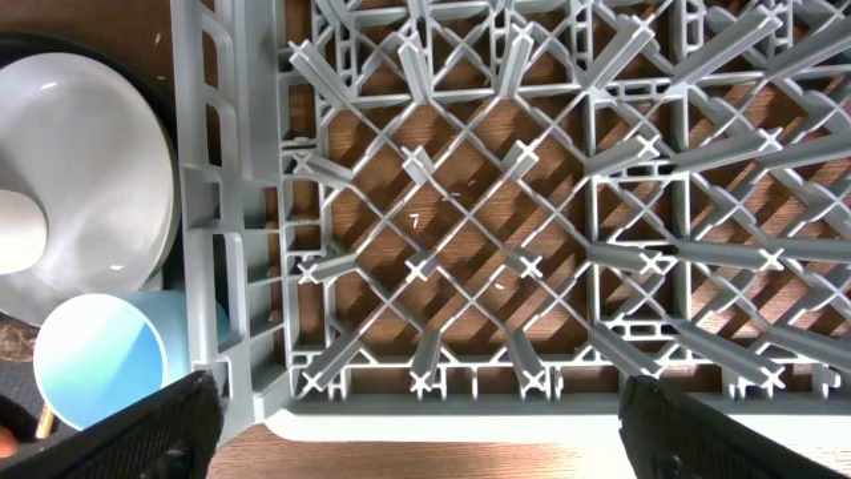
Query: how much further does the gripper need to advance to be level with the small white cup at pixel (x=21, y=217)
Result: 22 cm
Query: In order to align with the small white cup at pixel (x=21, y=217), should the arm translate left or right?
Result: left
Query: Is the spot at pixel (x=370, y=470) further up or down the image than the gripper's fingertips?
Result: down
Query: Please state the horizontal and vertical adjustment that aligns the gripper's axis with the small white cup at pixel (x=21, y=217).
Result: left: 30 cm / down: 5 cm
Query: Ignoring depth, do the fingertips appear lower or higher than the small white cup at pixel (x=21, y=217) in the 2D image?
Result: lower
